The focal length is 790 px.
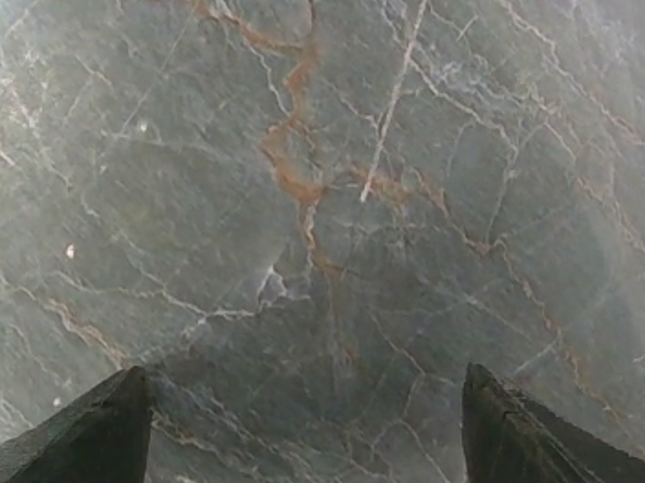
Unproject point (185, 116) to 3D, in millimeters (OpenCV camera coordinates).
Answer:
(-26, -24, 152)

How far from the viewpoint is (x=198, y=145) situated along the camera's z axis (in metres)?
0.153

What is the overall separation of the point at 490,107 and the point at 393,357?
0.178 ft

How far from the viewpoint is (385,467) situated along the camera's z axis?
16.1cm

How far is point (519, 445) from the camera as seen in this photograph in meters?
0.107

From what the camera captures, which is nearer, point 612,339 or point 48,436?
point 48,436

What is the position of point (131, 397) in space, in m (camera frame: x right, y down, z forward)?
(-0.032, 0.027, 0.132)

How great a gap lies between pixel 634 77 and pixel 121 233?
109 mm

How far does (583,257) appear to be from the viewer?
0.166 m

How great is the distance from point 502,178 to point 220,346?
0.066 meters

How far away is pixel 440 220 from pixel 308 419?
48 millimetres

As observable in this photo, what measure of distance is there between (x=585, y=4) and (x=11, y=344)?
13.2cm

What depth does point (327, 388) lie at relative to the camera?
0.520 ft

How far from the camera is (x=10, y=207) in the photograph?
0.486 feet

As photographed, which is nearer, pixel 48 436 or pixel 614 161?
pixel 48 436

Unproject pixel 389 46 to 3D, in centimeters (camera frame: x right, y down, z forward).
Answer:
(1.3, -3.8, 15.8)

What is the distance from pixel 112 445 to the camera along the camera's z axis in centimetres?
11.9

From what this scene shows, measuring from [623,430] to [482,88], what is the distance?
0.258 feet

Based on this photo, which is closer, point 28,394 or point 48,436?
point 48,436

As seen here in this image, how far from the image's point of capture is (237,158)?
15.4 cm

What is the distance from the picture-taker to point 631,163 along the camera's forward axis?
16.6 cm
